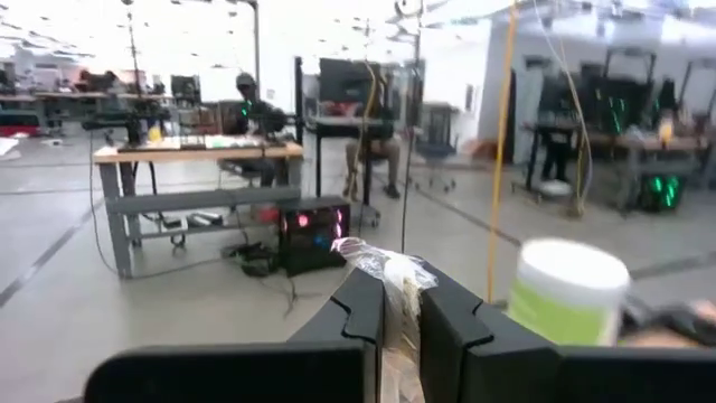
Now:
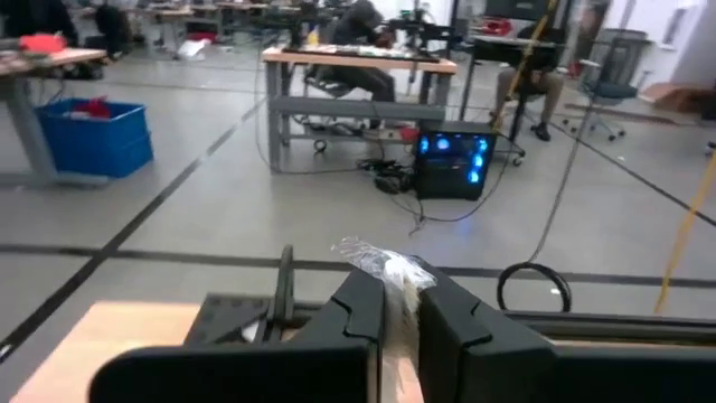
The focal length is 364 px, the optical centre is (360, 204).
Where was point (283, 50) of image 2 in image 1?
[120, 151]
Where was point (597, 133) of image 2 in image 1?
[435, 185]
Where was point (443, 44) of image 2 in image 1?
[289, 128]
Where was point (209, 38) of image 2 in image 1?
[27, 132]
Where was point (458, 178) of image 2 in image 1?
[323, 249]
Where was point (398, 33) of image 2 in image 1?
[244, 121]
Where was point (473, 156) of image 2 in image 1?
[333, 226]
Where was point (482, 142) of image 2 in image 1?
[339, 213]
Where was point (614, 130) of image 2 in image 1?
[447, 181]
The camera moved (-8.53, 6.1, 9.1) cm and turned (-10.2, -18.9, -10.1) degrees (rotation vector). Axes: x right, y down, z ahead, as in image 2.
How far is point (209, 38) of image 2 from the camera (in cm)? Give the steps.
In image 1: (27, 132)
Lens distortion: small
With the camera's turn undone = (27, 132) rotated by (10.2, 18.9, 10.1) degrees = (208, 42)
Shift in y = 42 − 38 = 4 px, too small to triangulate
Depth ≈ 581.0 cm
